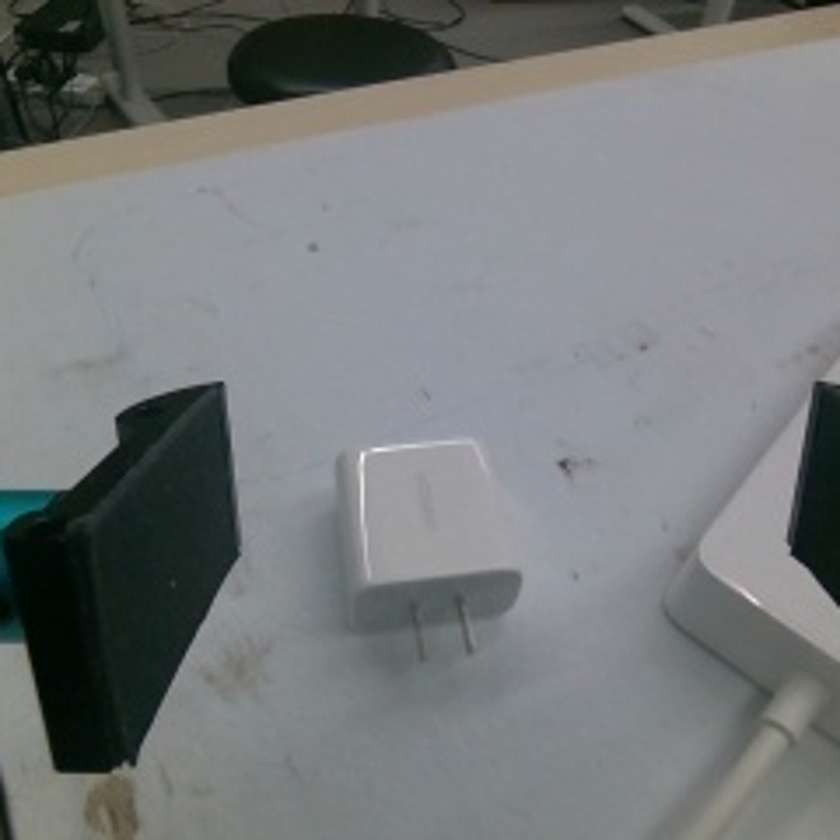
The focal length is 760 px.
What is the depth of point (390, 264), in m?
0.336
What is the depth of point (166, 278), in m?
0.316
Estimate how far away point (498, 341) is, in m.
0.308
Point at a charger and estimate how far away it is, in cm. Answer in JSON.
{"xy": [428, 568], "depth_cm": 20.2}
